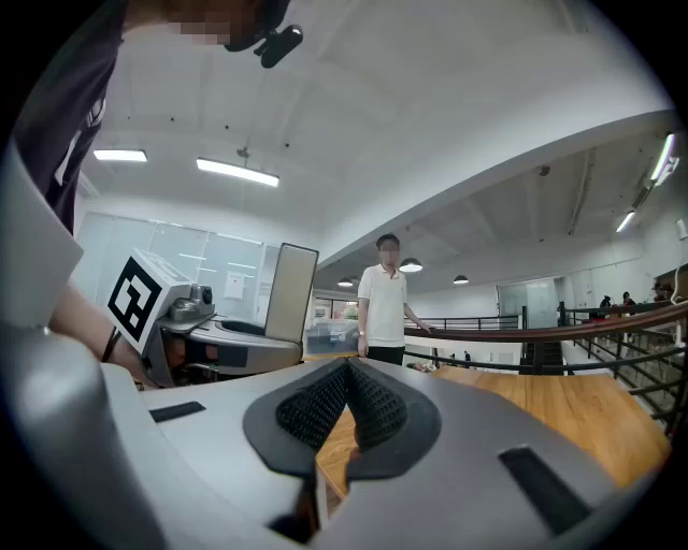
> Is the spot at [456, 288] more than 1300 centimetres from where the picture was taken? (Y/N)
N
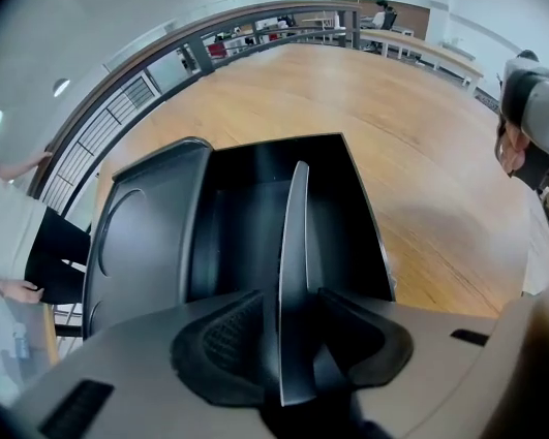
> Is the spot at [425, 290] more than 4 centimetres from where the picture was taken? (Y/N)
Y
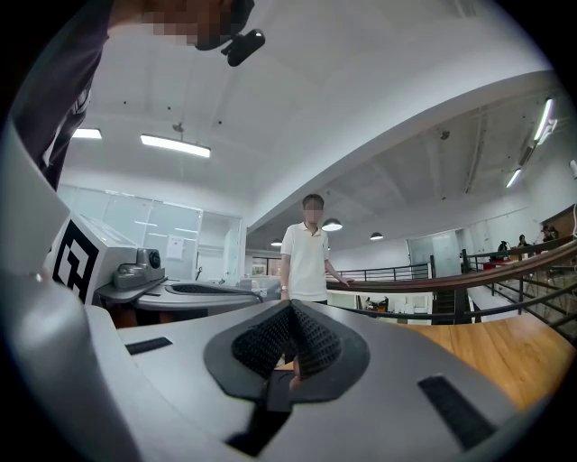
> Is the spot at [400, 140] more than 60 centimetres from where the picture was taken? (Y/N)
Y
